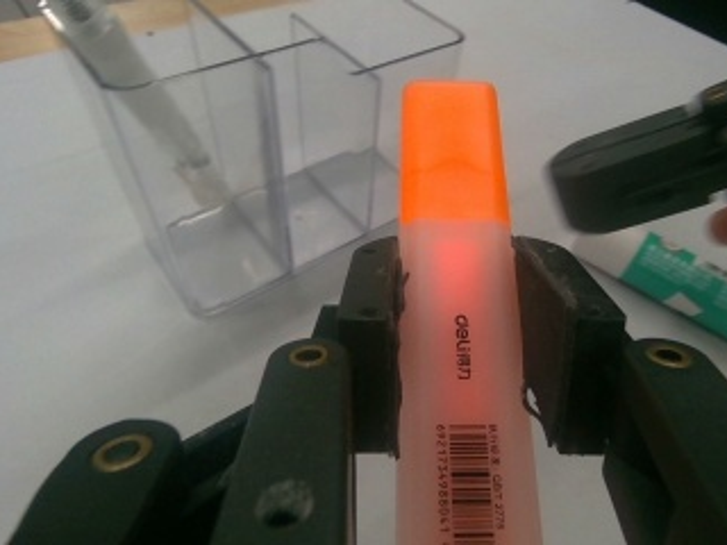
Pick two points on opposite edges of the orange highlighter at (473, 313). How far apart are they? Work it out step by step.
Actual size ≈ 2.0 cm
Edge pixels: (403, 313), (516, 313)
Size in the image = 516 - 403 = 113 px
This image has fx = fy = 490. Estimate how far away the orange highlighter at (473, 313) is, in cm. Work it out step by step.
Depth = focal length × actual size / size in the image = 490 × 2.0 / 113 = 8.7 cm
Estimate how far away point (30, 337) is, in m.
0.182
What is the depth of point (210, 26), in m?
0.158
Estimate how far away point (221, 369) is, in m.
0.182
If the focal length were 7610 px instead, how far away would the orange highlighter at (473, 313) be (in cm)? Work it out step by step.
Depth = focal length × actual size / size in the image = 7610 × 2.0 / 113 = 134.7 cm
